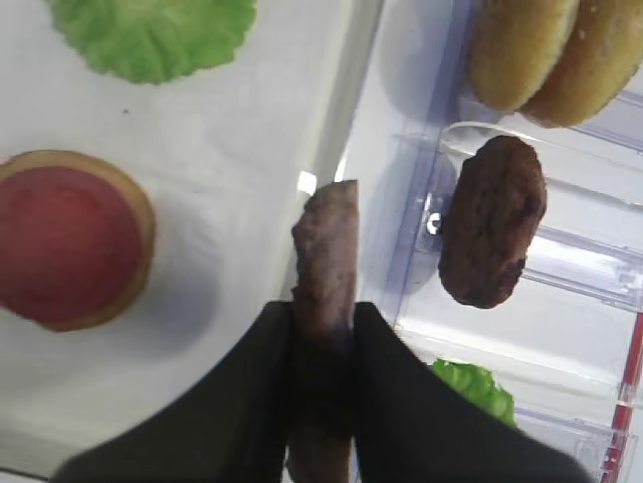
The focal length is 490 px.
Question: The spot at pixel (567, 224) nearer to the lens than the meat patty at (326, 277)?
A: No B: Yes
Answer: A

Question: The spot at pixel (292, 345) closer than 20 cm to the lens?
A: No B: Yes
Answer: B

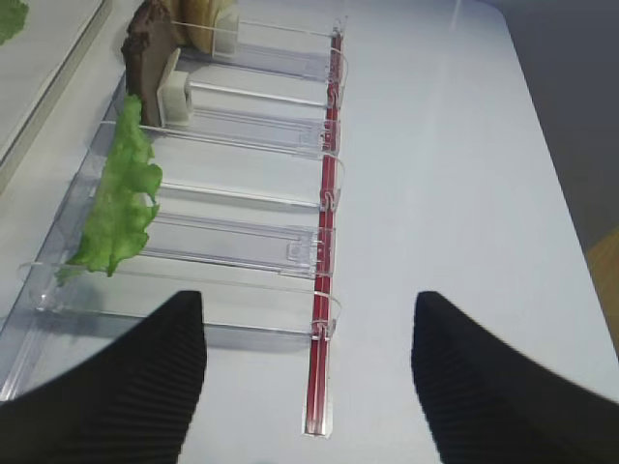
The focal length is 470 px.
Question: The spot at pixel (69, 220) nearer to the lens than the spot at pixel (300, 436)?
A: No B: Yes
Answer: A

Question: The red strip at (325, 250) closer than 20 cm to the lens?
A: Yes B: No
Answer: B

